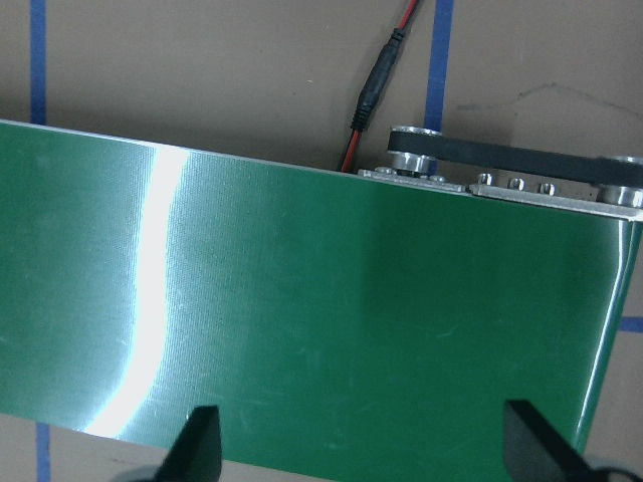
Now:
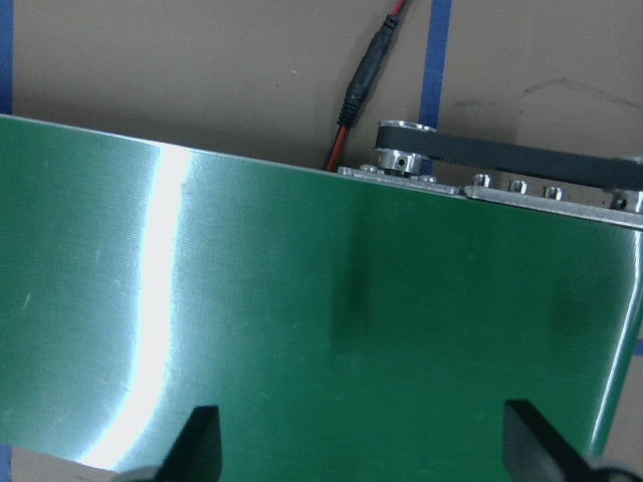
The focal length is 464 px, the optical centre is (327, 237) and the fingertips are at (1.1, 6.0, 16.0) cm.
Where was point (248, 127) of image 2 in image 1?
[267, 131]
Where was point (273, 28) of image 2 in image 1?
[290, 41]
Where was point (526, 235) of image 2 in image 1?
[525, 226]
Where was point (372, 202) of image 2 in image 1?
[385, 200]
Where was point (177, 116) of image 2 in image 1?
[199, 123]
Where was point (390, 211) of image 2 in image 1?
[401, 208]
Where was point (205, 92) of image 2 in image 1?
[227, 101]
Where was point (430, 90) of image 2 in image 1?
[434, 96]
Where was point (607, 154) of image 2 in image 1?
[593, 153]
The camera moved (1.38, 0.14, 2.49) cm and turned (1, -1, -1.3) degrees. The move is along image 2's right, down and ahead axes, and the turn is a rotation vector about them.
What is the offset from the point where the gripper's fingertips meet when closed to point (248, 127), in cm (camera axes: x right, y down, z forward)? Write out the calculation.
Match in image 1: (267, 131)
Lens distortion: small
Without the rotation = (267, 131) rotated by (-1, 1, 1.3) degrees = (278, 138)
Shift in x = 278 - 248 = 30 px
Pixels from centre = 278 - 327 = -49 px
Depth = (focal length * move right - pixels from centre * move ahead) / shift = (464 * 1.38 - (-49) * 2.49) / 30 = (640.32 - (-122.01)) / 30 = 762.33 / 30 = 25.4 cm
Right of the camera = (x - centre x) * depth / focal length = (248 - 327) * 25.4 / 464 = -4.3 cm
Down from the camera = (y - centre y) * depth / focal length = (127 - 237) * 25.4 / 464 = -6.0 cm
From the fingertips = (right, down, depth) - fingertips = (-4.3, -6.0, 25.4) - (1.1, 6.0, 16.0) = (-5.4, -12.0, 9.4) cm
Would the fingertips close on that exact spot? no
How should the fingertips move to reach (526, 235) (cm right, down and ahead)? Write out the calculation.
Match in image 1: (525, 226)
Lens distortion: small
Without the rotation = (525, 226) rotated by (-1, 1, 1.3) degrees = (535, 239)
Shift in x = 535 - 526 = 9 px, too small to triangulate
Estimated depth ≈ 18.2 cm
Right of the camera = (x - centre x) * depth / focal length = (526 - 327) * 18.2 / 464 = 7.8 cm
Down from the camera = (y - centre y) * depth / focal length = (235 - 237) * 18.2 / 464 = -0.1 cm
From the fingertips = (right, down, depth) - fingertips = (7.8, -0.1, 18.2) - (1.1, 6.0, 16.0) = (6.7, -6.1, 2.2) cm
Would the fingertips close on that exact spot? no
